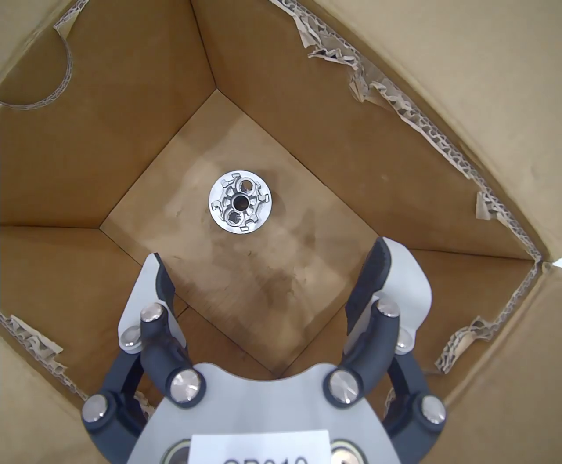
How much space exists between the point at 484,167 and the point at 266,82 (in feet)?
0.538

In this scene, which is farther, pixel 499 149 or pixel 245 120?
pixel 245 120

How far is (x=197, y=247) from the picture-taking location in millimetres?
252

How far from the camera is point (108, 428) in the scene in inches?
2.37

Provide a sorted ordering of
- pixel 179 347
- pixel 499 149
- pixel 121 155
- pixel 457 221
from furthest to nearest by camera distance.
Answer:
pixel 121 155 → pixel 457 221 → pixel 499 149 → pixel 179 347

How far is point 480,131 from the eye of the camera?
0.100 meters

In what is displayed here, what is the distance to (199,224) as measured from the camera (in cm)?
25.2

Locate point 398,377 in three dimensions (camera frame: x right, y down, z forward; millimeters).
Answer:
(46, 53, 76)

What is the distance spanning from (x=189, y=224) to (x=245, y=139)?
0.123 m

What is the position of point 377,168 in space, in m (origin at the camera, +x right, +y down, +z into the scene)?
(0.079, -0.049, 0.159)

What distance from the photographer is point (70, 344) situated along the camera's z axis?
12.0 centimetres

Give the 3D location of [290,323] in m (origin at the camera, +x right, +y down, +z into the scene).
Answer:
(0.019, 0.111, 0.261)

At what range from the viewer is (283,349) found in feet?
0.858

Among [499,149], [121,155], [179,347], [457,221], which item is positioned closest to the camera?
[179,347]

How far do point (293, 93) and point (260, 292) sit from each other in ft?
0.685

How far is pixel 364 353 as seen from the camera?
6.6 centimetres

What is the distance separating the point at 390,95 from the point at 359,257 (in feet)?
0.638

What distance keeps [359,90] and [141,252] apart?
26.5 cm

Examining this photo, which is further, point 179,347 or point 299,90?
point 299,90

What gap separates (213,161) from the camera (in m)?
0.252

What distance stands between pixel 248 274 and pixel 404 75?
0.742 feet

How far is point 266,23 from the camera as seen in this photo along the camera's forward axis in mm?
120

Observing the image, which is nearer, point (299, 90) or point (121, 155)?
point (299, 90)
